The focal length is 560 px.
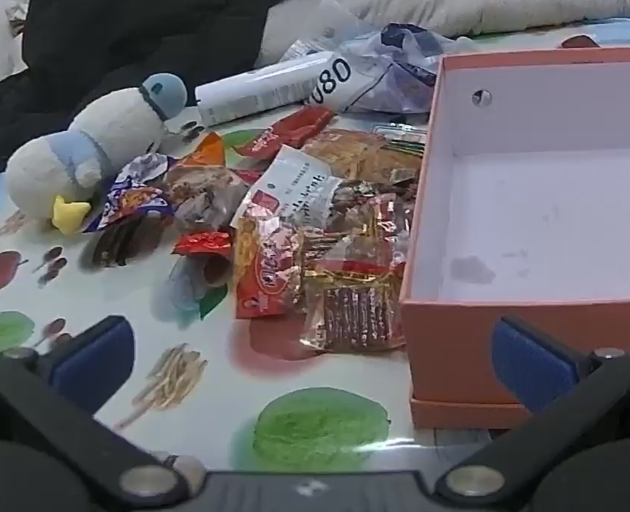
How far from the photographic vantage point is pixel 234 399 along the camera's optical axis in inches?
16.13

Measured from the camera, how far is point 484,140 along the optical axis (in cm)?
56.8

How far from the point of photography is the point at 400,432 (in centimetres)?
36.0

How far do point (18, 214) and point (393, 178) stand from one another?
0.515m

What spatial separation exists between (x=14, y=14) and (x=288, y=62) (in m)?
1.655

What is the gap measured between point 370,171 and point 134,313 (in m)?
0.282

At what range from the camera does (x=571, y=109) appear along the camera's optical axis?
516 millimetres

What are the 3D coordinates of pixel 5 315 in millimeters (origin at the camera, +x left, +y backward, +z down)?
(334, -536, 74)

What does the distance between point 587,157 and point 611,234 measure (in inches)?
4.90

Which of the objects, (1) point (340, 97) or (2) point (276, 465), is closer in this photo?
(2) point (276, 465)

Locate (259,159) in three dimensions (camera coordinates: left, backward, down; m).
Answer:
(0.068, -0.673, -0.118)

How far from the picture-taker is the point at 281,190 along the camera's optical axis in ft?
1.752

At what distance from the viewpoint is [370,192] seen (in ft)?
1.634

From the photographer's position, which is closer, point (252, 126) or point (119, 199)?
point (119, 199)

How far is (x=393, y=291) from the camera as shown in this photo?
43.3 cm

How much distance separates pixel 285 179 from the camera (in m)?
0.543

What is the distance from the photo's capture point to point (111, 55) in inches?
32.35

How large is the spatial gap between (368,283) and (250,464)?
0.554 ft

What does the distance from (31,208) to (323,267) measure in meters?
0.388

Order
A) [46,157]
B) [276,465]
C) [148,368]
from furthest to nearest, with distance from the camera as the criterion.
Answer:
[46,157] → [148,368] → [276,465]

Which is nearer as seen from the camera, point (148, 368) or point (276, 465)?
point (276, 465)

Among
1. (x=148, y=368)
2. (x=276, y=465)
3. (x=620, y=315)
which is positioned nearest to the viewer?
(x=620, y=315)

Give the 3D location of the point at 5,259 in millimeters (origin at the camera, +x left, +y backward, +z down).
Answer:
(386, -621, 14)
